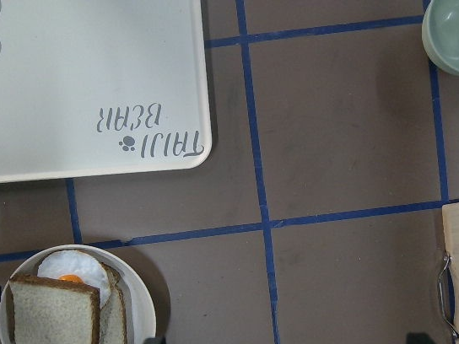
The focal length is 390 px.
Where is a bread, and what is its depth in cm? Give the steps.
Position in the image: (55, 312)
Edges: (14, 327), (99, 327)
Size in the image = 99 - 14 = 85 px
Physical size ≈ 10.9 cm
Depth = focal length · physical size / size in the image = 390 · 10.9 / 85 = 50.0 cm
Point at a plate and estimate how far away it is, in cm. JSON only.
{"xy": [137, 299], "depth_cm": 51.4}
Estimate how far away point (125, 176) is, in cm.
50.9
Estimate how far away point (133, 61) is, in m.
0.497
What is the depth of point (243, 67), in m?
0.502
